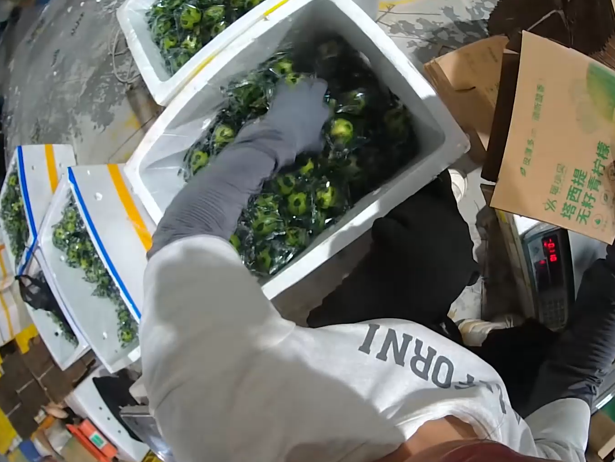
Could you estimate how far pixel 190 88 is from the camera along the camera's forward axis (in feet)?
1.267

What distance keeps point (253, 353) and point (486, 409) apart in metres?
0.184

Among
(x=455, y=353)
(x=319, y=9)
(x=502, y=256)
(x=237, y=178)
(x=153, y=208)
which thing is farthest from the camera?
(x=502, y=256)

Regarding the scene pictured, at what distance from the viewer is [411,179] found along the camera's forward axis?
1.240 ft

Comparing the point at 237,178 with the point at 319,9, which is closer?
the point at 237,178

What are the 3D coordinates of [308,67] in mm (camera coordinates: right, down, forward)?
(-7, -314, 473)

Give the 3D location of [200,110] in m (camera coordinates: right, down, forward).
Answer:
(-0.204, -0.218, 0.458)

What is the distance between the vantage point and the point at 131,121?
0.747m

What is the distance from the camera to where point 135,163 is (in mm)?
436

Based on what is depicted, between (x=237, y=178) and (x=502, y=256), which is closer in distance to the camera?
(x=237, y=178)

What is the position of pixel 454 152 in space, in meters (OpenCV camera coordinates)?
(0.211, -0.115, 0.355)

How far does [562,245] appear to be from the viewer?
16.84 inches

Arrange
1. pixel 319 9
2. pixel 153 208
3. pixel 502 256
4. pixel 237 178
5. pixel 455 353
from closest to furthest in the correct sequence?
pixel 455 353, pixel 237 178, pixel 319 9, pixel 153 208, pixel 502 256

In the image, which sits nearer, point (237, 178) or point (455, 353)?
point (455, 353)

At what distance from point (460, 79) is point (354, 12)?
0.942 feet

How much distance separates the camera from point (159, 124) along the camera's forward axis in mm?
404

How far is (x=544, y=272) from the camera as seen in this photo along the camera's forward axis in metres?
0.476

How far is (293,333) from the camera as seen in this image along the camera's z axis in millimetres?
214

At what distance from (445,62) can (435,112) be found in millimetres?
237

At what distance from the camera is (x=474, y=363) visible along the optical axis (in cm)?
24.1

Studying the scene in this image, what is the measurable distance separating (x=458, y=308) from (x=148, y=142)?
84.3cm

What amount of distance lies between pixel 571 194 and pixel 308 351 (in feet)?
0.945

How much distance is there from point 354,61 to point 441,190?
0.945 ft
